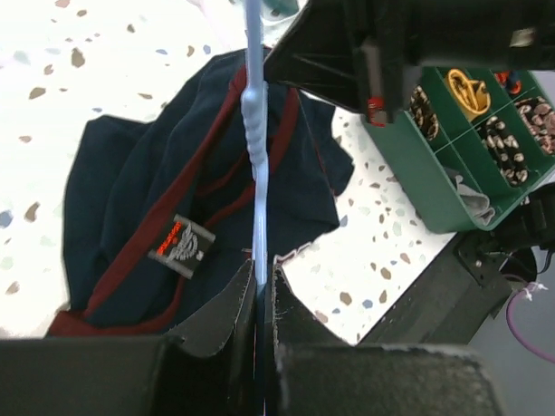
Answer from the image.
camera depth of point (359,95) ... 17.9 cm
camera depth of point (524,239) ... 48.4 cm
camera depth of point (70,182) ... 33.9 cm
